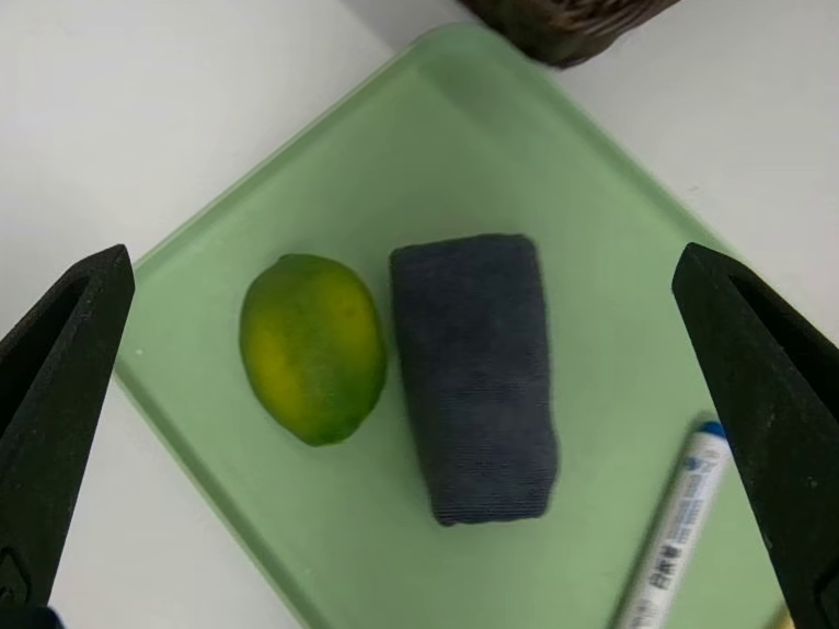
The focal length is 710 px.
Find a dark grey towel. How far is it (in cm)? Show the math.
Location: (468, 284)
Edge pixels: (460, 239), (495, 519)
Size in the image = sqrt((495 - 460)^2 + (519 - 239)^2) = 282 px
True size: about 11.9 cm
Distance = focal length * true size / size in the image = 710 * 11.9 / 282 = 30.0 cm
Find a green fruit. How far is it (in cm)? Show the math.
Location: (312, 335)
Edge pixels: (289, 256), (335, 442)
Size in the image = sqrt((335 - 289)^2 + (442 - 256)^2) = 192 px
True size: about 8.2 cm
Distance = focal length * true size / size in the image = 710 * 8.2 / 192 = 30.3 cm
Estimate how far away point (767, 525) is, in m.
0.089
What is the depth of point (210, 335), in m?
0.356
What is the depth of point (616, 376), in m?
0.338
